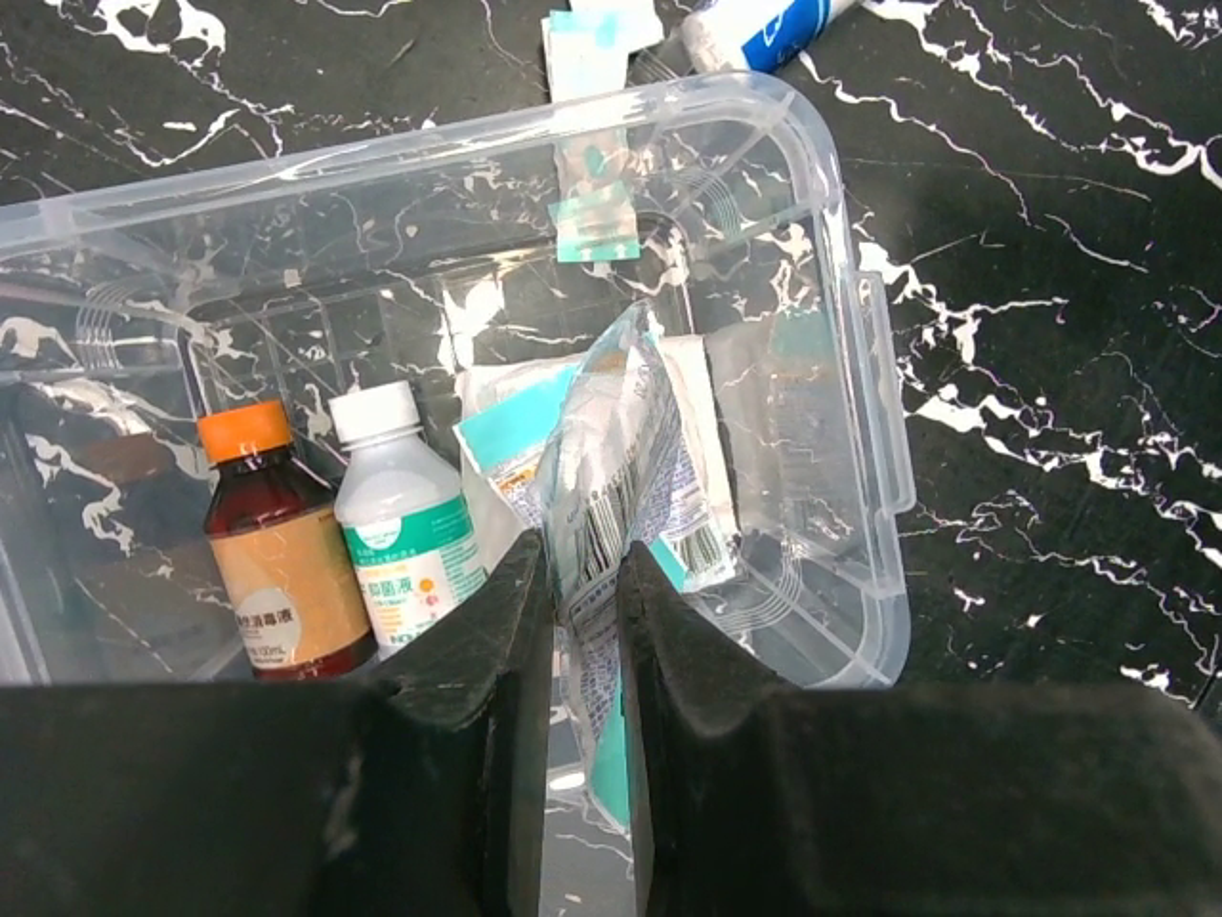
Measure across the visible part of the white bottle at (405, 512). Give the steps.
Physical size ~ 4.1 cm
Opposite edges: (345, 532), (461, 495)
Size in the image = sqrt((461 - 345)**2 + (532 - 495)**2) = 122 px
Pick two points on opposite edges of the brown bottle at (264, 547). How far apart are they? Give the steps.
Physical size ~ 4.0 cm
Opposite edges: (217, 561), (338, 526)
Size in the image = sqrt((338 - 217)**2 + (561 - 526)**2) = 126 px
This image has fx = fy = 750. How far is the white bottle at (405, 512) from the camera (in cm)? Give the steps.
Depth = focal length * physical size / size in the image = 750 * 4.1 / 122 = 25.2 cm
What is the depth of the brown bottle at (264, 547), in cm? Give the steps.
Depth = focal length * physical size / size in the image = 750 * 4.0 / 126 = 23.8 cm
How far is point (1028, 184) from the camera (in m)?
0.308
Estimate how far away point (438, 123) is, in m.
0.280
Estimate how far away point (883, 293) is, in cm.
18.3
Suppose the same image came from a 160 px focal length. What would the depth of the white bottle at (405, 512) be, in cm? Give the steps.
Depth = focal length * physical size / size in the image = 160 * 4.1 / 122 = 5.4 cm
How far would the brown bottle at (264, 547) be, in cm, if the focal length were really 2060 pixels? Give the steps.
Depth = focal length * physical size / size in the image = 2060 * 4.0 / 126 = 65.4 cm
